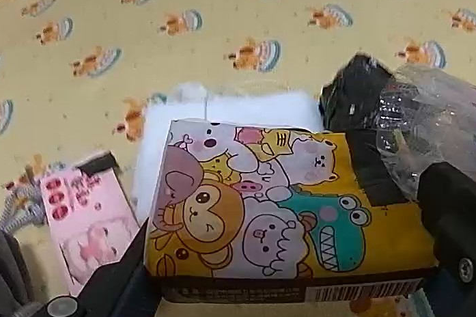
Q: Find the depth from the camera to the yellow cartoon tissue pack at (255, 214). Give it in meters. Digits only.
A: 0.104
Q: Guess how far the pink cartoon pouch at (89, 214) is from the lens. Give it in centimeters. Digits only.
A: 17.1
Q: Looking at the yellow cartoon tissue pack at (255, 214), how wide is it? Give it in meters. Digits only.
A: 0.070
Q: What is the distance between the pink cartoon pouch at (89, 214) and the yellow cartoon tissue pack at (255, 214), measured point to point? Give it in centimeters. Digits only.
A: 10.9
